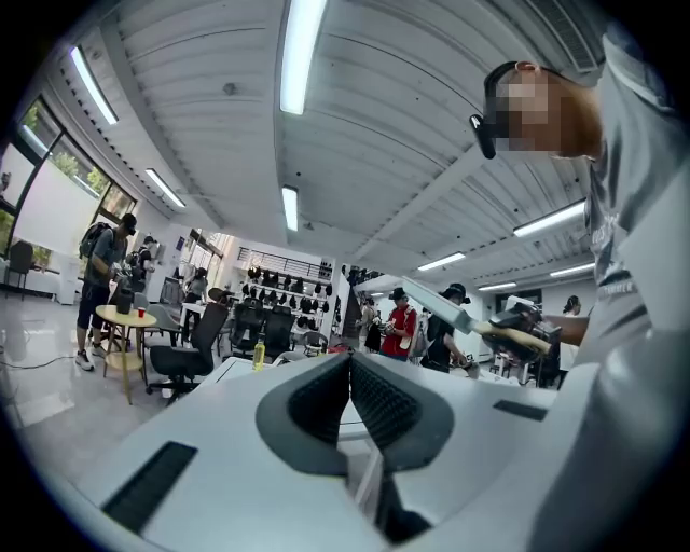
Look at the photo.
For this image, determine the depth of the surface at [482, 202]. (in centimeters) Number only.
183.3

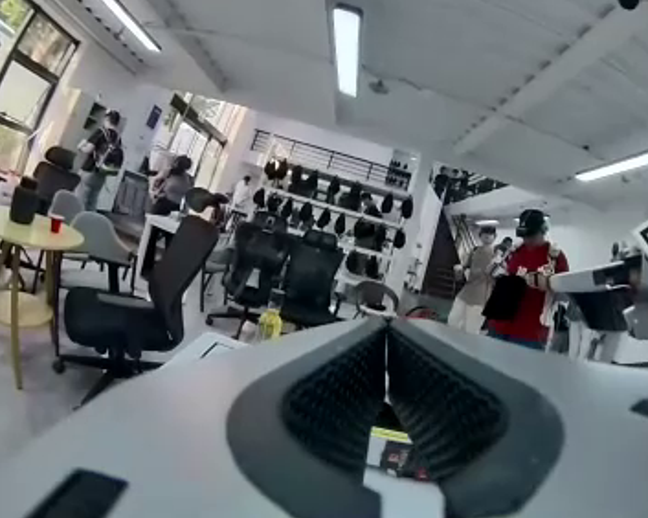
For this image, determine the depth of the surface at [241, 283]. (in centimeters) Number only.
246.2

